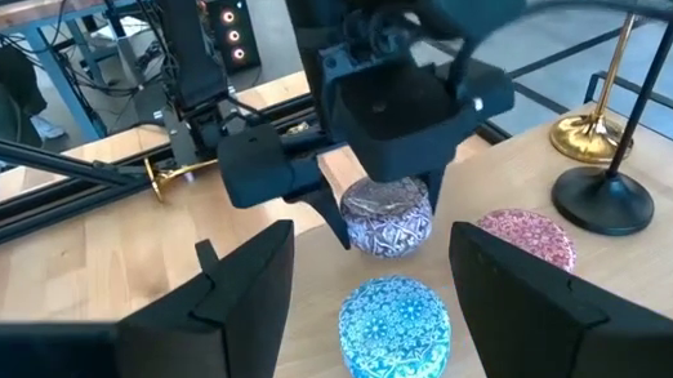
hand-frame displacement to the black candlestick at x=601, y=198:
184mm to the right, 73mm down and 183mm forward
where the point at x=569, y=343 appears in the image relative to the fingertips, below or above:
below
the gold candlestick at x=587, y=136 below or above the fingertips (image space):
above
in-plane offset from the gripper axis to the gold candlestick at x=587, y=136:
208mm to the right and 47mm down
